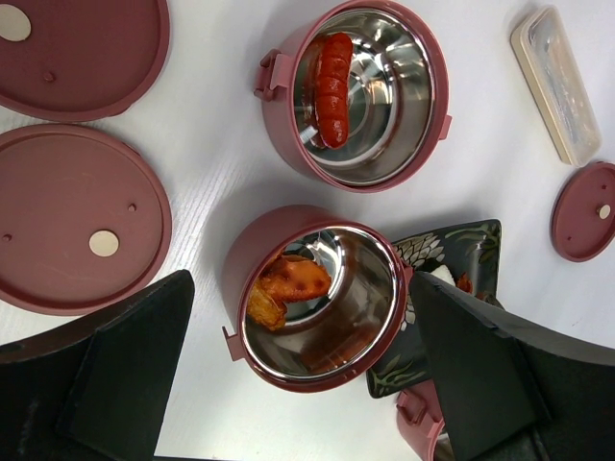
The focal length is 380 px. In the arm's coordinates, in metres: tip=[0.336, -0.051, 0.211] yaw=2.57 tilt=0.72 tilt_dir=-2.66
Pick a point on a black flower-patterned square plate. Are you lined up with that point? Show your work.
Black flower-patterned square plate: pixel (466, 249)
Spot straight below the gripper: (215, 200)
Gap right in the picture ≈ 0.283 m
Gap up in the picture ≈ -0.071 m
Picture right, in the arm's axes = (cos(yaw), sin(yaw)) = (cos(2.57), sin(2.57)) = (-0.841, 0.541)
Picture up, in the arm's axes = (-sin(yaw), cos(yaw)) = (-0.541, -0.841)
Move = gap right × picture right + gap up × picture up = 0.283 × (-0.841, 0.541) + (-0.071) × (-0.541, -0.841) = (-0.200, 0.213) m
Target = tip + move = (0.336, -0.051) + (-0.200, 0.213) = (0.136, 0.162) m
Length of the move = √((-0.200)² + 0.213²) = 0.292 m
Lined up (within 0.02 m)? 0.292 ≥ 0.02, so no
